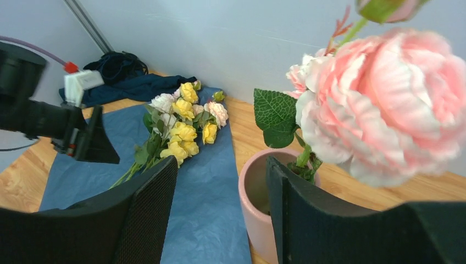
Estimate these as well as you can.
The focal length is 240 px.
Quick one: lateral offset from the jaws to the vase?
3.0cm right
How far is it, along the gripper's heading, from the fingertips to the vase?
Approximately 5.2cm
